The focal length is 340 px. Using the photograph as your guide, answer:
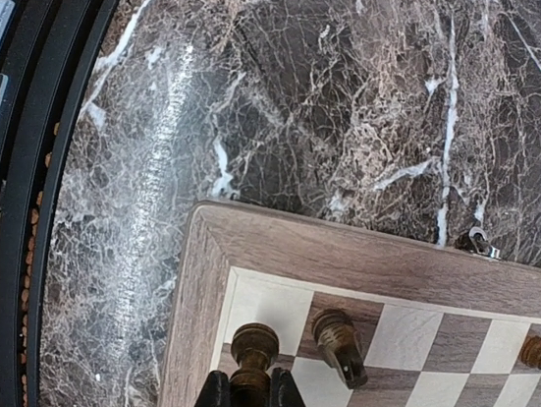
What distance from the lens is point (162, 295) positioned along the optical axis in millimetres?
156

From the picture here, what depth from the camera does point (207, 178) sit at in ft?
0.505

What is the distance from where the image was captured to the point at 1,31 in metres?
0.144

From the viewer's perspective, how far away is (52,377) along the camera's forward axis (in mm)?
156

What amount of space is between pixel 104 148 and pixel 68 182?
2.7 cm

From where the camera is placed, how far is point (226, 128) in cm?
15.3

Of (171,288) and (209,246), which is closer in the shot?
(209,246)

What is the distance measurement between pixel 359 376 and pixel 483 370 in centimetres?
9.6

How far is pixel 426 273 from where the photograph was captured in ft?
0.422

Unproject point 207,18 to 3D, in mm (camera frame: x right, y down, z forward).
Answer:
(-30, -94, 151)

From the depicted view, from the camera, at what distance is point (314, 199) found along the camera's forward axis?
6.13 inches

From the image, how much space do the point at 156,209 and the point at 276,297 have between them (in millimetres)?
71

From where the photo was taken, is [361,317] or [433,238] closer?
[361,317]

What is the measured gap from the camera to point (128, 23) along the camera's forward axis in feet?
0.491

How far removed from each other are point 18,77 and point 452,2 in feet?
0.837

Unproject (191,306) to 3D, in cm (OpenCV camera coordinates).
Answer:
(-3.1, 4.1, 12.8)

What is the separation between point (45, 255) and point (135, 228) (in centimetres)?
5.9

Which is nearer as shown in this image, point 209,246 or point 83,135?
point 209,246

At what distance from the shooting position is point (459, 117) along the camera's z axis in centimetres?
15.6

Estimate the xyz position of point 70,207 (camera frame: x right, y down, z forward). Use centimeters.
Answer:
(-10.3, 0.2, 15.3)

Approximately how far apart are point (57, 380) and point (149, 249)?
0.365 ft
